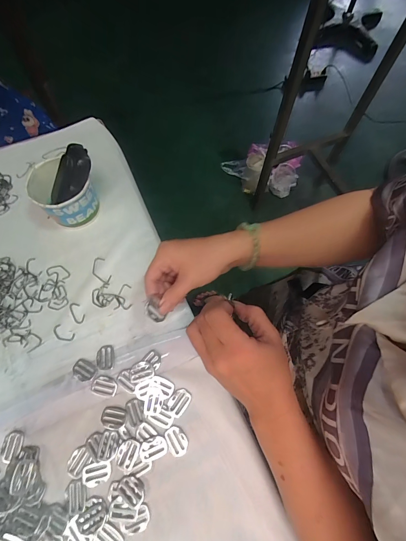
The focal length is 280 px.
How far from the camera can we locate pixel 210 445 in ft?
1.192

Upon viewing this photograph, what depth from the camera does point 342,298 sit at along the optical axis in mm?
379

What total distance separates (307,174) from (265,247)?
133.3 cm

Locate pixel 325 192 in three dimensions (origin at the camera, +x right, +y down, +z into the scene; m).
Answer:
(0.658, -0.423, 1.530)

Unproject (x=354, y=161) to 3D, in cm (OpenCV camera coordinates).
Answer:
(83.3, -60.0, 155.7)

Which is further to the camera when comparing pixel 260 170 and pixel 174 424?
pixel 260 170

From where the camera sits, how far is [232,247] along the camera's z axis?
1.056 ft

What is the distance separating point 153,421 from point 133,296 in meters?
0.173

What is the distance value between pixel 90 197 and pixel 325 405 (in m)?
0.413

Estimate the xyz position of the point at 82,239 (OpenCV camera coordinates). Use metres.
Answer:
(-0.200, -0.051, 0.471)

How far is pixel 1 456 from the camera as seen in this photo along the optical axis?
352 mm

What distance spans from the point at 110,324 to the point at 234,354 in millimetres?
236

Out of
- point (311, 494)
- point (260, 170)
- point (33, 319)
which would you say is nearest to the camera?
point (311, 494)

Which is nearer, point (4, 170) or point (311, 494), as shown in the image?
point (311, 494)

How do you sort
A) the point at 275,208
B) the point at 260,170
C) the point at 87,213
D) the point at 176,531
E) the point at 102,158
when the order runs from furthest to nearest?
1. the point at 275,208
2. the point at 260,170
3. the point at 102,158
4. the point at 87,213
5. the point at 176,531

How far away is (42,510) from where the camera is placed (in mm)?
328

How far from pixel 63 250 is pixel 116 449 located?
0.995 feet

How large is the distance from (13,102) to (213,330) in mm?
781

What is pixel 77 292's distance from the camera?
0.433m

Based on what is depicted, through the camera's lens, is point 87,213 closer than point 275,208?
Yes

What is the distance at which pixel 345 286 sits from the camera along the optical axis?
384 mm

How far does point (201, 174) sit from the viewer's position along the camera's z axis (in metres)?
1.412

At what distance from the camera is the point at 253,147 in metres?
1.503
